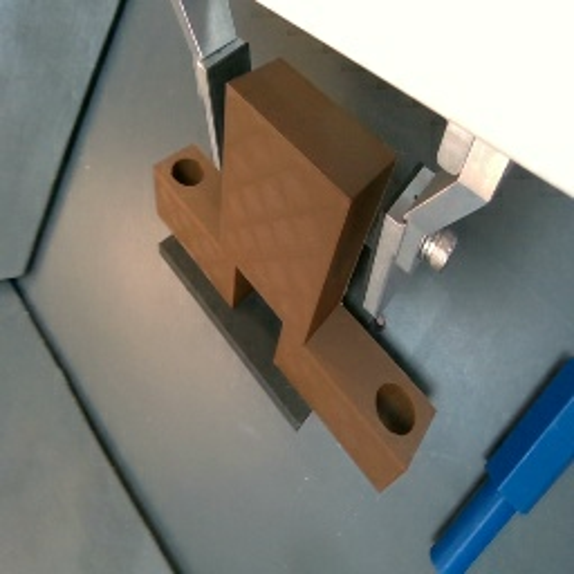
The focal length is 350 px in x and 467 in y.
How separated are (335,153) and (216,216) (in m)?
0.091

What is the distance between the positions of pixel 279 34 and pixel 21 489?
312mm

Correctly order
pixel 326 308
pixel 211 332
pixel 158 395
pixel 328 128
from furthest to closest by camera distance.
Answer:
pixel 158 395 → pixel 211 332 → pixel 326 308 → pixel 328 128

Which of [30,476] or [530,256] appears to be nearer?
[530,256]

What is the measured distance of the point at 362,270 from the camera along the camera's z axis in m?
0.197

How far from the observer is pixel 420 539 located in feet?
0.627

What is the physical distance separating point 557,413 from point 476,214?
77 mm

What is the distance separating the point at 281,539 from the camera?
22.6 centimetres

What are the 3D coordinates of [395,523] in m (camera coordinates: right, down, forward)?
(0.065, 0.101, 0.196)

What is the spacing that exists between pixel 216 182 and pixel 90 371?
7.36 inches

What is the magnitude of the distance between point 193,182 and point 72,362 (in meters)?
0.185

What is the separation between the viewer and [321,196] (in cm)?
11.9

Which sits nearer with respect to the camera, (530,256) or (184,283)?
(530,256)

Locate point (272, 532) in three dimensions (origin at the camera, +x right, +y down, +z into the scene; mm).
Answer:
(-5, 121, 229)

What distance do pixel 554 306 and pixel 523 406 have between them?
40mm

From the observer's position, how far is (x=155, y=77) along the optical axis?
266mm

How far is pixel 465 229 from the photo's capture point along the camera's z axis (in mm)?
180

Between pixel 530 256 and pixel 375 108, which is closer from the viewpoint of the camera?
pixel 530 256

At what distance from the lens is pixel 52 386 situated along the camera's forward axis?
301 millimetres

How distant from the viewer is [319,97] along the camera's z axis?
137mm

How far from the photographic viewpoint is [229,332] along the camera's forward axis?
19.7 centimetres

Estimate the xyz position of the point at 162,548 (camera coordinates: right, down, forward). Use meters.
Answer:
(-0.091, 0.152, 0.268)

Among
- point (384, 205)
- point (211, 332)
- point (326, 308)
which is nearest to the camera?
point (326, 308)
